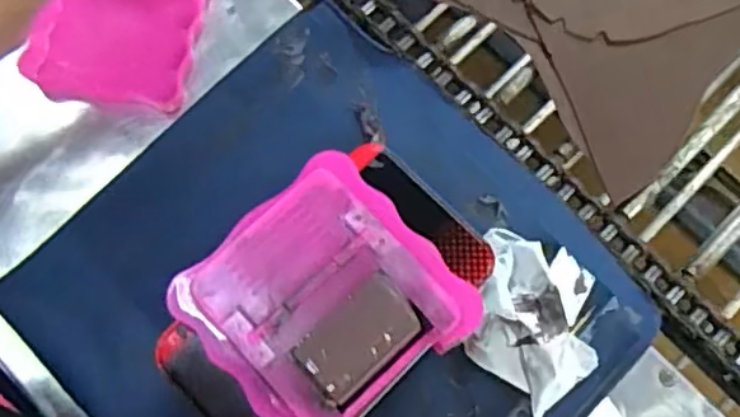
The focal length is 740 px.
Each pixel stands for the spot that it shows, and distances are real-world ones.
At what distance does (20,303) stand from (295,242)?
0.214m

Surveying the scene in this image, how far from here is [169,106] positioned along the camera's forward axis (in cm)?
47.8

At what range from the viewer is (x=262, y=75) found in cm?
48.5

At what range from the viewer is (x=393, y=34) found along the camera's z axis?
52.6cm

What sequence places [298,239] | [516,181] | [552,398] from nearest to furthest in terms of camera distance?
[298,239], [552,398], [516,181]

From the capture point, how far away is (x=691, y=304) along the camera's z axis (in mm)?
495

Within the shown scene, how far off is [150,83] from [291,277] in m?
0.215

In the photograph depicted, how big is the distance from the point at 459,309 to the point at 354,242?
0.182 ft

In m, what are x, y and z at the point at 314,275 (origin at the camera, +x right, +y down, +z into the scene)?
(-0.025, 0.030, 0.331)

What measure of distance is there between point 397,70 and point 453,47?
0.049 metres

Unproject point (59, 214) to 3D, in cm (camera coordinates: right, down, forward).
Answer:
(-19.5, 0.4, 45.5)

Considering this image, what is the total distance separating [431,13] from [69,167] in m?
0.270

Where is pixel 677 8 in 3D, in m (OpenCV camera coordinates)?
(0.215, -0.140, 0.525)

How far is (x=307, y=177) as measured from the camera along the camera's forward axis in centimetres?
34.1

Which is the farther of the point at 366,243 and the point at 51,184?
the point at 51,184

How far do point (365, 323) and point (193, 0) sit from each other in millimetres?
276

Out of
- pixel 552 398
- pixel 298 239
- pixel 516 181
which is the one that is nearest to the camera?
pixel 298 239

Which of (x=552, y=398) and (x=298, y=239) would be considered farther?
(x=552, y=398)

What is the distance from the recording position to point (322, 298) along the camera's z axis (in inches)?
12.96

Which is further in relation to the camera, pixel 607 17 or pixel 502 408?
pixel 607 17

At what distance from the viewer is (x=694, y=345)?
1.620 feet

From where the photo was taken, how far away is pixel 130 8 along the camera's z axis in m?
0.495

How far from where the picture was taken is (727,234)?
503 mm
